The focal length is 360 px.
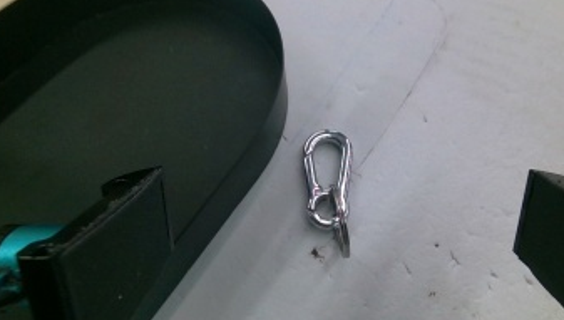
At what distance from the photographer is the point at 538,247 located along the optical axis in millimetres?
83

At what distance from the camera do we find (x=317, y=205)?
0.164 m

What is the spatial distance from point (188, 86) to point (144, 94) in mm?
23

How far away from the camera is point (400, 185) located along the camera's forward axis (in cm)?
16.5

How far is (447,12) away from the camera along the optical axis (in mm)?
207

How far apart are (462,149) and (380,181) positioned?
44mm

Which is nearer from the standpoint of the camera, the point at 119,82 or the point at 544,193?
the point at 544,193

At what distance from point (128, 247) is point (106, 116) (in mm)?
143

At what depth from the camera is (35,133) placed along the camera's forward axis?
0.193 metres

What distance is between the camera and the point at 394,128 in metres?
0.178

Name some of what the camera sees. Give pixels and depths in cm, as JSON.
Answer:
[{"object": "tray", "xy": [119, 113], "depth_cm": 19.4}]

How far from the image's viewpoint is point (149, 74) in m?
0.203

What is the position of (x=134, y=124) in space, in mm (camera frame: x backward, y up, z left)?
(-190, 18, 75)

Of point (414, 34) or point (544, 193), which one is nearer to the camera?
point (544, 193)

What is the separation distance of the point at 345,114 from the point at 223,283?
0.323 feet

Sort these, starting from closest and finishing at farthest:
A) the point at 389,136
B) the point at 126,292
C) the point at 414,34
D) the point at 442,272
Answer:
the point at 126,292 < the point at 442,272 < the point at 389,136 < the point at 414,34

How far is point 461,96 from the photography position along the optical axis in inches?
7.18

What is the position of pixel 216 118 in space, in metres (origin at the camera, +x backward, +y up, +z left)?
(-0.187, 0.021, 0.033)
